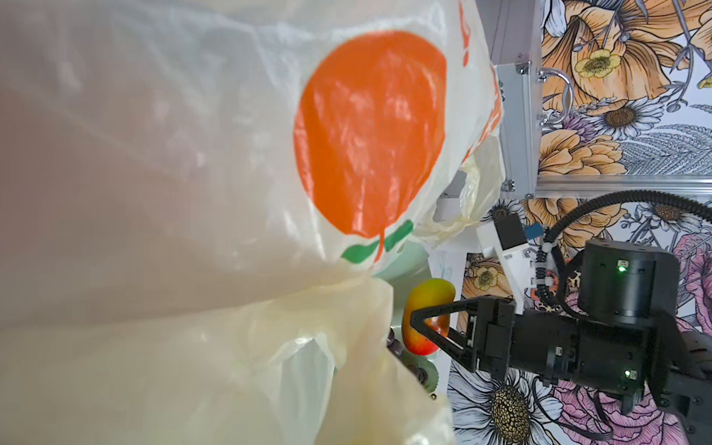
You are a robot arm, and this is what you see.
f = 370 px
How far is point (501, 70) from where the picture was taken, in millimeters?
410 mm.
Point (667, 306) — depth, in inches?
10.9 in.
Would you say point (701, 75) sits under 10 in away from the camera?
Nope.
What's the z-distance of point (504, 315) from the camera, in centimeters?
31.4 cm.
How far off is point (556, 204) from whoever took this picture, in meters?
0.887 m.
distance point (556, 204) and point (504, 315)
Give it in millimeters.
695 mm.
